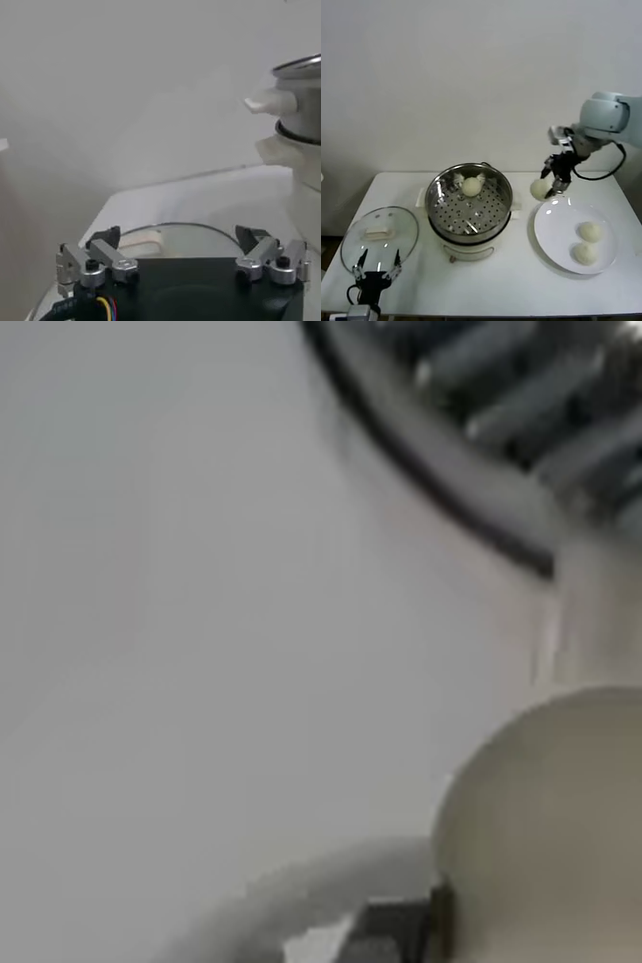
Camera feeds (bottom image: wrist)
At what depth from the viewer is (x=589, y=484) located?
38.2 cm

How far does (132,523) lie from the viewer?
0.539 m

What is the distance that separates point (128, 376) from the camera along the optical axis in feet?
1.804

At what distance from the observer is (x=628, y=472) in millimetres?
383

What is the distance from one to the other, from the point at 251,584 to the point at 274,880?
0.119 meters

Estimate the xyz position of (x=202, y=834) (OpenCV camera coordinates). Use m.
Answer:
(-0.044, 0.075, 0.518)

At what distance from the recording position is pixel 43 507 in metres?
0.542

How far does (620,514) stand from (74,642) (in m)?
0.243

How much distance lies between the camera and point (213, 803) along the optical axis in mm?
519

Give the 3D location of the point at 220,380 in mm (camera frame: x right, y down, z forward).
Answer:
(-39, -109, 548)

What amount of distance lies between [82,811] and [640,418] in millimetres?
268

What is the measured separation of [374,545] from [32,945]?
0.667 ft

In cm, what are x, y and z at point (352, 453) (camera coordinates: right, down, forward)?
(1.5, -7.9, 54.0)

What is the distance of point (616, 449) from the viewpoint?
0.384m

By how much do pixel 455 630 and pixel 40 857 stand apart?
0.601 ft

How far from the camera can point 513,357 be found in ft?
1.275

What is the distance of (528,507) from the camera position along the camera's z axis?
0.356 metres

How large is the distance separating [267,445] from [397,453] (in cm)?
16.7
